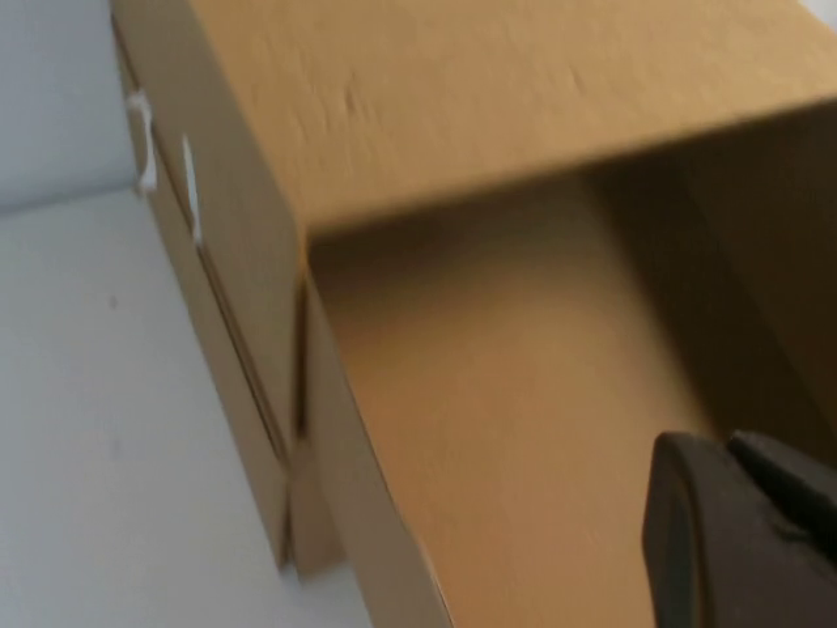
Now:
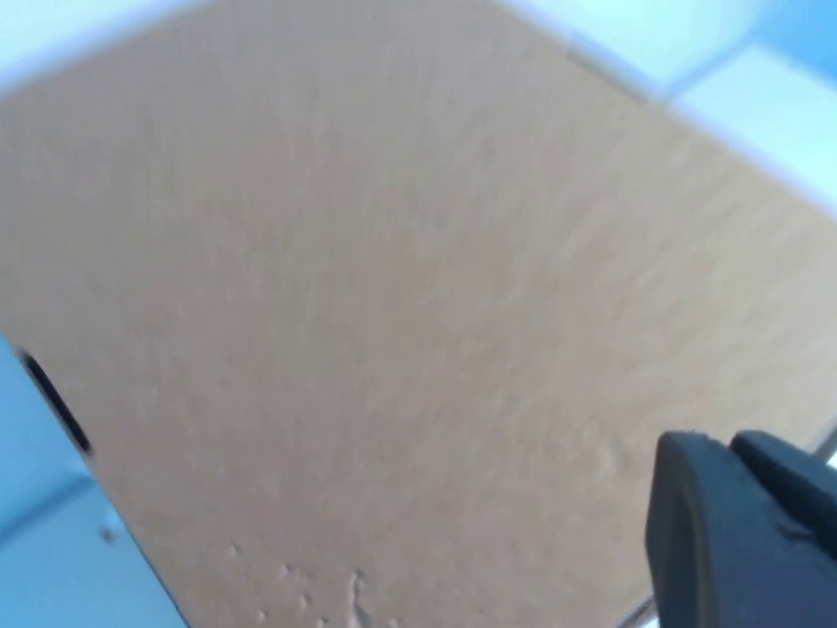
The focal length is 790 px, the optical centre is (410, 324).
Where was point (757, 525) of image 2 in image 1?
on the gripper
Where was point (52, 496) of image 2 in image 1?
[106, 191]
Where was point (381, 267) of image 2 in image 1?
out of view
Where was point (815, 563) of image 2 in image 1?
on the gripper
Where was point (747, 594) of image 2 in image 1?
on the gripper
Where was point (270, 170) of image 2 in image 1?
out of view
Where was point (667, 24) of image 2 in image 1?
out of view
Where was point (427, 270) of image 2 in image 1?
out of view
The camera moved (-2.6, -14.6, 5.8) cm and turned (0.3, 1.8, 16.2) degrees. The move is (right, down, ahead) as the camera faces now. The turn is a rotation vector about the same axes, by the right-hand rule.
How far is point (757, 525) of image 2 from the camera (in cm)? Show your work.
Match in image 1: it moves with the camera, so can't triangulate
Estimated depth ≈ 8.8 cm
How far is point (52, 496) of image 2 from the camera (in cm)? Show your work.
Match in image 1: (106, 191)
Lens distortion: small
With the camera's turn undone = (106, 191) rotated by (-0.3, -1.8, -16.2) degrees = (53, 288)
Shift in y = 288 − 496 = -208 px
Pixels from centre = 288 − 324 = -36 px
Depth = (focal length × move down − pixels from centre × move ahead) ÷ shift = (790 × (-14.6) − (-36) × 5.8) ÷ (-208) = (-11534 − (-208.8)) ÷ (-208) = -11325.2 ÷ (-208) = 54.4 cm
